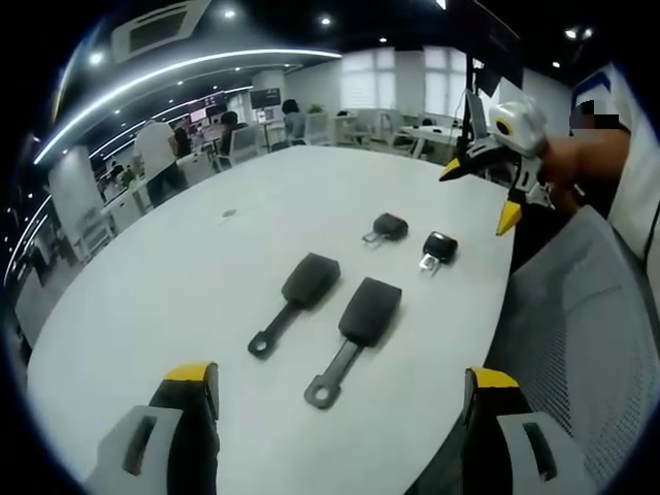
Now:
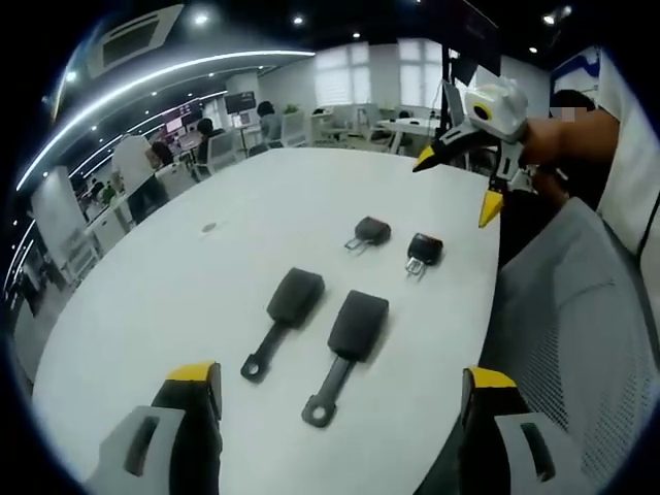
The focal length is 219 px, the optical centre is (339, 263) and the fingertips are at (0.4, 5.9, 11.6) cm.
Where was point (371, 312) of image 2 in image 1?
[384, 300]
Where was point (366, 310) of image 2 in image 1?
[379, 298]
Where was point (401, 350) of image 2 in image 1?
[410, 341]
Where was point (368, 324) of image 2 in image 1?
[380, 311]
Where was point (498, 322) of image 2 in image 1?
[506, 328]
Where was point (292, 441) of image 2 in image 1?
[292, 422]
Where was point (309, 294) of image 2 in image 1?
[324, 278]
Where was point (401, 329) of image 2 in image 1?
[412, 320]
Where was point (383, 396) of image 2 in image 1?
[388, 383]
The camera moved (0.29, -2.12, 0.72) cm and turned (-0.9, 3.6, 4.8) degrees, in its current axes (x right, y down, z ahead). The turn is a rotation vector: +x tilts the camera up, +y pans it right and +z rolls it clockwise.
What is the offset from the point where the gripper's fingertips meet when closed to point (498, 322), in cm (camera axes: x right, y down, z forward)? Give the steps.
In image 1: (506, 328)
Lens distortion: too large to triangulate
Depth by eye ~ 23.9 cm
Right of the camera ~ 22.2 cm
Down from the camera ~ 8.3 cm
Offset = (right, down, depth) - fingertips = (22.2, 8.3, 23.9) - (0.4, 5.9, 11.6) = (21.8, 2.4, 12.3) cm
If I closed now, would that point be between the fingertips? no
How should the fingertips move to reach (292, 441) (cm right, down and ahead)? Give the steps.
In image 1: (292, 422)
Lens distortion: too large to triangulate
Depth by eye ~ 15.5 cm
Right of the camera ~ -4.5 cm
Down from the camera ~ 17.2 cm
Offset = (right, down, depth) - fingertips = (-4.5, 17.2, 15.5) - (0.4, 5.9, 11.6) = (-4.9, 11.3, 3.9) cm
If I closed now, would that point be between the fingertips? no
